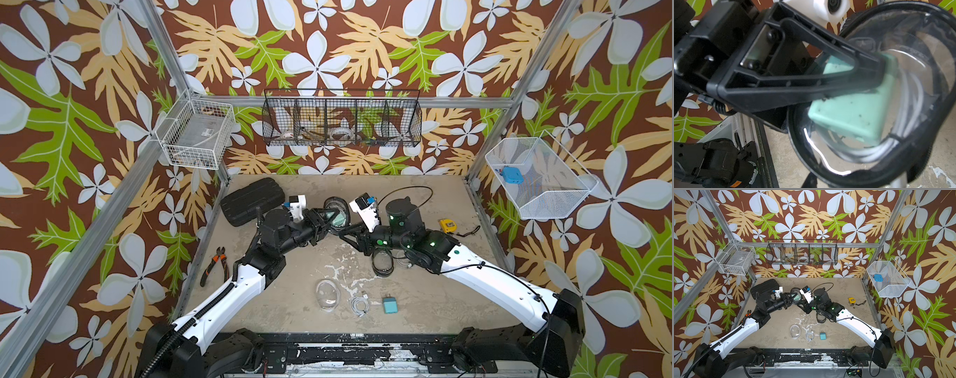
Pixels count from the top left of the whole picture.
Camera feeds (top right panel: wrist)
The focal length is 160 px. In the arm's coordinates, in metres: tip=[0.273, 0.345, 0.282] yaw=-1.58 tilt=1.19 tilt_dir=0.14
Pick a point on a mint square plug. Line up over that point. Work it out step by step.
Mint square plug: pixel (850, 110)
Spot straight below the gripper: (836, 180)
Offset right in the image ≈ 0.020 m
Offset up in the image ≈ 0.021 m
Image right, in the arm's axes = (cos(yaw), sin(yaw)) = (cos(-1.58), sin(-1.58)) = (-0.009, -1.000)
Image up, in the arm's axes = (-sin(yaw), cos(yaw)) = (1.000, -0.009)
Move = offset right * image right + offset up * image up = 0.020 * (-0.009, -1.000) + 0.021 * (1.000, -0.009) = (0.021, -0.020) m
Goal = tip + move = (0.273, 0.345) + (0.021, -0.020) = (0.294, 0.325) m
Length of the move = sqrt(0.021^2 + (-0.020)^2) = 0.029 m
Lined up already (within 0.02 m)? 0.029 >= 0.02, so no
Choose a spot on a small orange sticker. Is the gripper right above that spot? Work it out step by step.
Small orange sticker: pixel (734, 184)
Spot straight below the gripper: (836, 180)
Offset right in the image ≈ -0.350 m
Offset up in the image ≈ 0.059 m, ignoring height (the point only appears below the landing spot because of the viewpoint)
Image right, in the arm's axes = (cos(yaw), sin(yaw)) = (cos(-1.58), sin(-1.58)) = (-0.009, -1.000)
Image up, in the arm's axes = (-sin(yaw), cos(yaw)) = (1.000, -0.009)
Move = offset right * image right + offset up * image up = -0.350 * (-0.009, -1.000) + 0.059 * (1.000, -0.009) = (0.062, 0.349) m
Goal = tip + move = (0.273, 0.345) + (0.062, 0.349) = (0.335, 0.694) m
Length of the move = sqrt(0.062^2 + 0.349^2) = 0.354 m
Lined up (within 0.02 m)? 0.354 >= 0.02, so no
